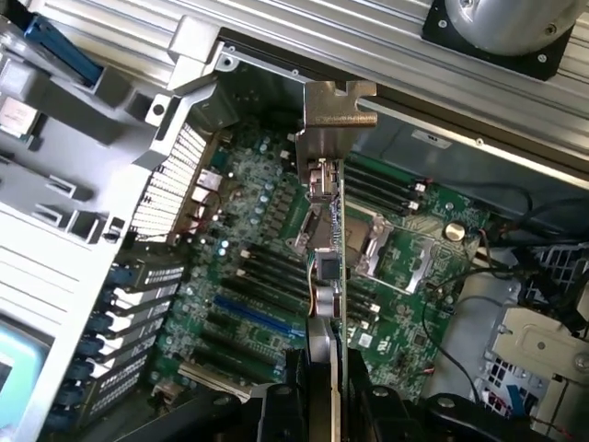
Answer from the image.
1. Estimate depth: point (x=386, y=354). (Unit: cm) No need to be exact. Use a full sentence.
Relative to the camera, point (x=386, y=354) sits at a depth of 39 cm.
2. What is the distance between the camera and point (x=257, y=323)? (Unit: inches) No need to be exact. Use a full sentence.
Seen from the camera, point (x=257, y=323) lies at a depth of 16 in.
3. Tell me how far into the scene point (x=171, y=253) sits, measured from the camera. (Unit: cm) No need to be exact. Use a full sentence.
Measured from the camera, point (x=171, y=253) is 38 cm away.
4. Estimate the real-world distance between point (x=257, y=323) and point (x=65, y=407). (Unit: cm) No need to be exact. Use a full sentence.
The distance separating point (x=257, y=323) and point (x=65, y=407) is roughly 18 cm.
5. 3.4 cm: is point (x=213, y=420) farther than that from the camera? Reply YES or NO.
YES
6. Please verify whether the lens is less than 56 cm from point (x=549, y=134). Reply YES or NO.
YES
